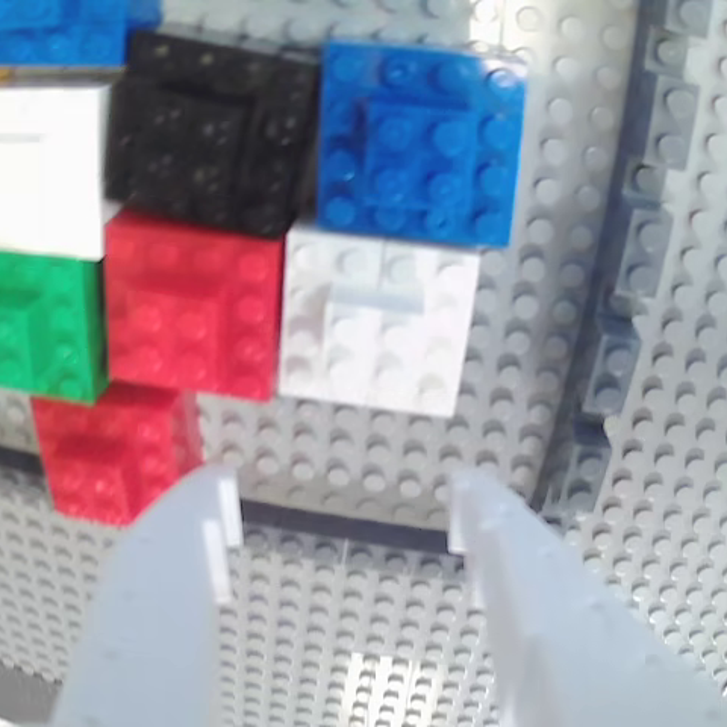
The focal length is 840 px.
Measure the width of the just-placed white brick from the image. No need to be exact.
32mm
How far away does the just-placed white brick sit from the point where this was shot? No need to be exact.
135mm
